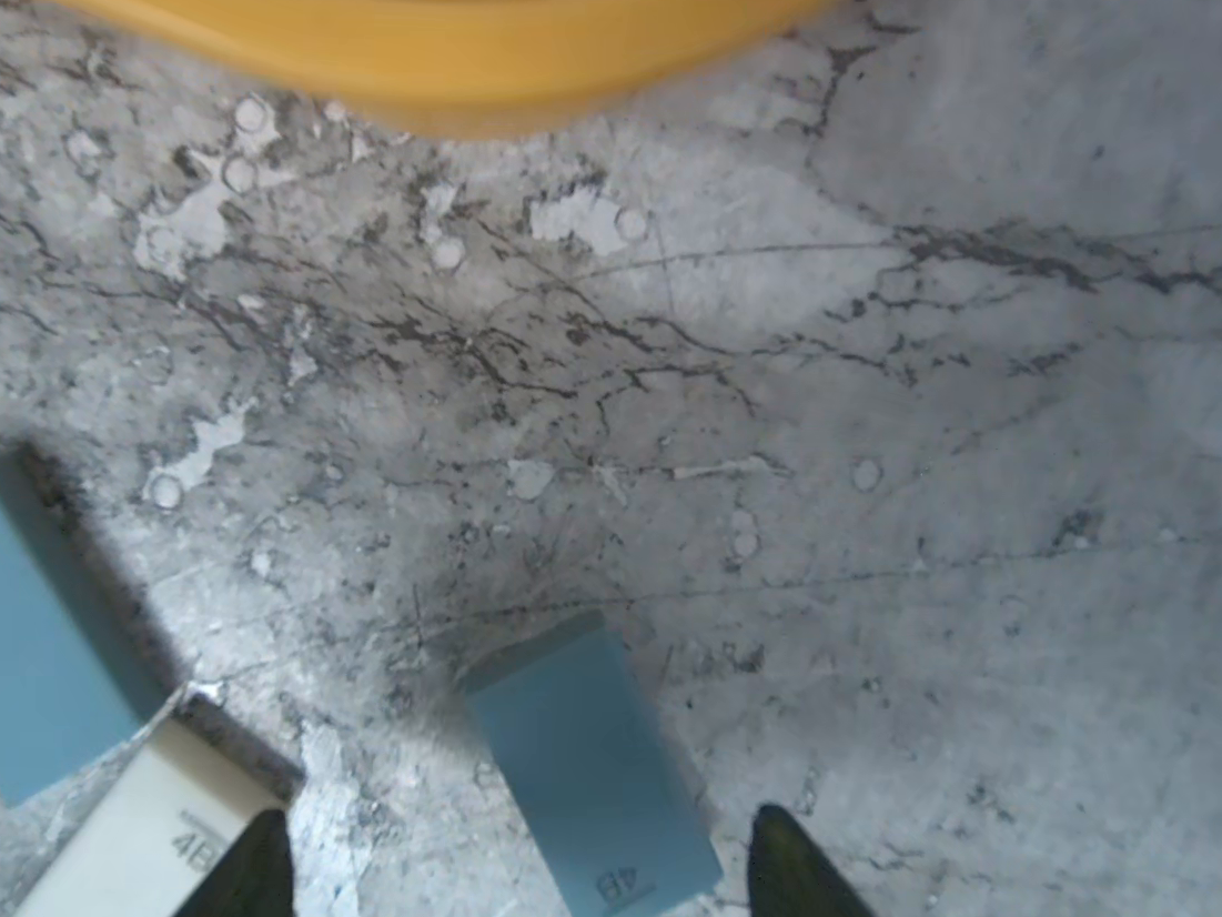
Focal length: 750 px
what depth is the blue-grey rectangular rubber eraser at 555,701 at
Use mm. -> 114 mm
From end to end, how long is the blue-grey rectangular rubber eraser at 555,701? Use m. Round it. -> 0.05 m
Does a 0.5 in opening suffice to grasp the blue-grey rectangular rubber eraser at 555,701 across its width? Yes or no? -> no
